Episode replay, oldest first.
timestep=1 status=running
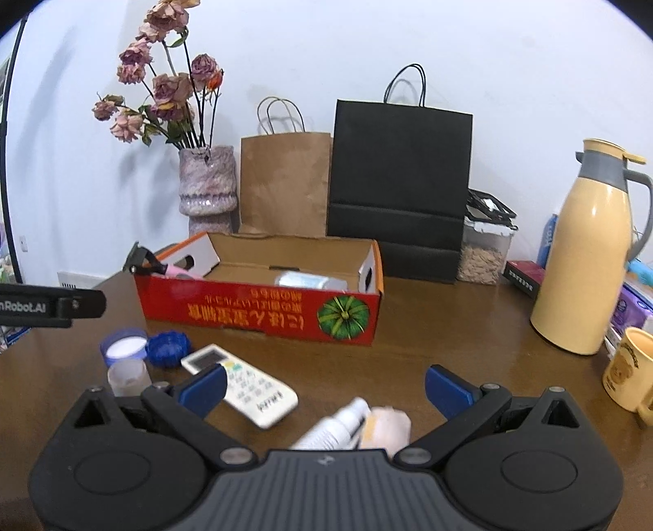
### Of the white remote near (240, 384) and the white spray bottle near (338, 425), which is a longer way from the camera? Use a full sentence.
Depth comparison of the white remote near (240, 384) and the white spray bottle near (338, 425): the farther is the white remote.

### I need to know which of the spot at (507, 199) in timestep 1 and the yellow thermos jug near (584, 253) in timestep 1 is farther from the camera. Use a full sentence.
Of the spot at (507, 199) in timestep 1 and the yellow thermos jug near (584, 253) in timestep 1, the more remote from the camera is the spot at (507, 199) in timestep 1.

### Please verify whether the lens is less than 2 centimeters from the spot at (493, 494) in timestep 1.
No

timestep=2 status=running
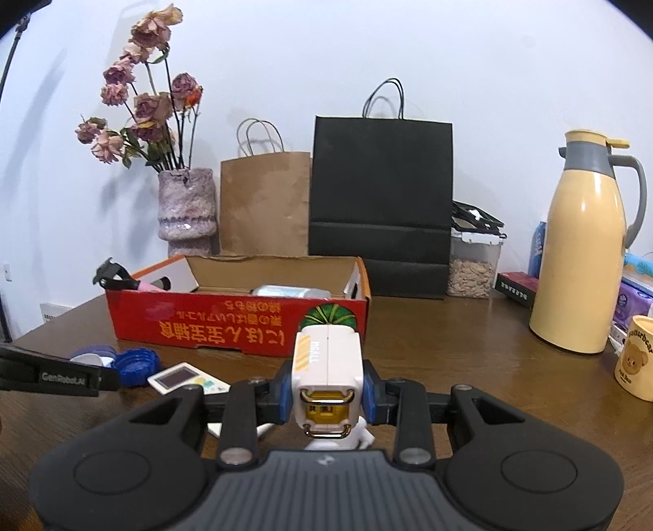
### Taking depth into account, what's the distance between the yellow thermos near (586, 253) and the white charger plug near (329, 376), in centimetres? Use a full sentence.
Between the yellow thermos near (586, 253) and the white charger plug near (329, 376), the distance is 37.6 centimeters.

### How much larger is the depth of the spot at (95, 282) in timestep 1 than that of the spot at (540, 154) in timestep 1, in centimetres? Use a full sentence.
The spot at (95, 282) in timestep 1 is farther from the camera than the spot at (540, 154) in timestep 1 by 35.3 centimeters.

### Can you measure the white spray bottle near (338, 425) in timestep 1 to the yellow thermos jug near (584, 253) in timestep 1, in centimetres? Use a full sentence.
From the white spray bottle near (338, 425) in timestep 1 to the yellow thermos jug near (584, 253) in timestep 1 it is 37.6 centimeters.

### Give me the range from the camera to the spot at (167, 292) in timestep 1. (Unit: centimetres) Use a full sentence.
The range from the camera to the spot at (167, 292) in timestep 1 is 35.1 centimeters.

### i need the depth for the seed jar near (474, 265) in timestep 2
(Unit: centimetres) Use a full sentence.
In camera coordinates, the seed jar near (474, 265) in timestep 2 has a depth of 51.6 centimeters.

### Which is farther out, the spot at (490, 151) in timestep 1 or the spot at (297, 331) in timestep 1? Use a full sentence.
Between the spot at (490, 151) in timestep 1 and the spot at (297, 331) in timestep 1, the one lying at greater depth is the spot at (490, 151) in timestep 1.

